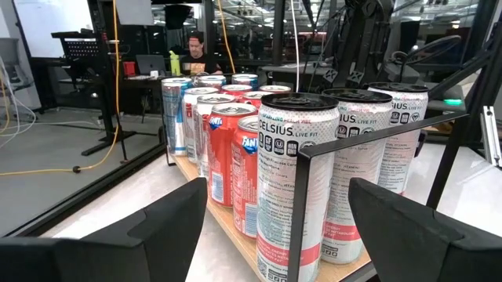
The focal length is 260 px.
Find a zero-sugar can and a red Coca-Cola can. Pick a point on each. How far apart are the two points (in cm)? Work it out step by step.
Zero-sugar can: pixel (245, 142), depth ≈ 22.9 cm
Red Coca-Cola can: pixel (227, 113), depth ≈ 28.1 cm
Gap across the image ≈ 3.8 cm
Depth gap = 28.1 − 22.9 = 5.2 cm
Distance = √(gap across the image² + depth gap²) = √(3.8² + 5.2²) = 6.4 cm
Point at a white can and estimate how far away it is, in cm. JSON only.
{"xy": [410, 100], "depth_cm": 23.1}
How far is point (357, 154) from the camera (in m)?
0.194
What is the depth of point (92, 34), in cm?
189.7
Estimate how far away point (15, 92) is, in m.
3.066
